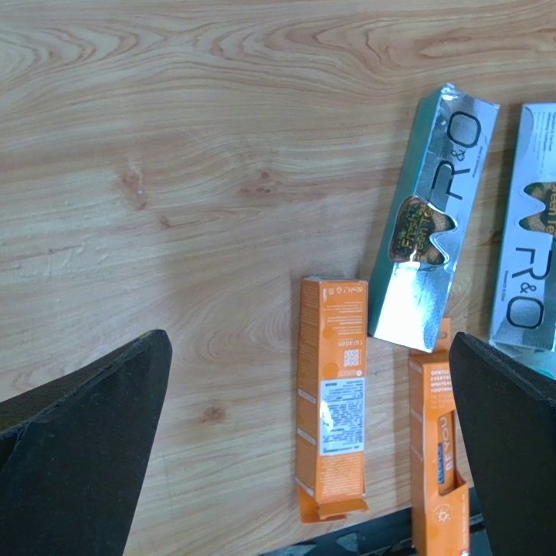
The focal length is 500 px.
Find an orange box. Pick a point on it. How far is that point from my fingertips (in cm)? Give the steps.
Where the fingertips would meet: at (309, 347), depth ≈ 14.9 cm
Orange box: at (330, 479), depth ≈ 35.5 cm
Ahead = object depth − fingertip depth = 35.5 − 14.9 = 20.6 cm
Right of the fingertips ≈ 1.4 cm
Down from the fingertips ≈ 12.1 cm
Total distance = √(ahead² + right² + down²) = √(20.6² + 1.4² + 12.1²) = 23.9 cm
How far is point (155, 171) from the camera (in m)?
0.345
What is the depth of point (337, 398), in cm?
35.1
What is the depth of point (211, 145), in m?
0.354
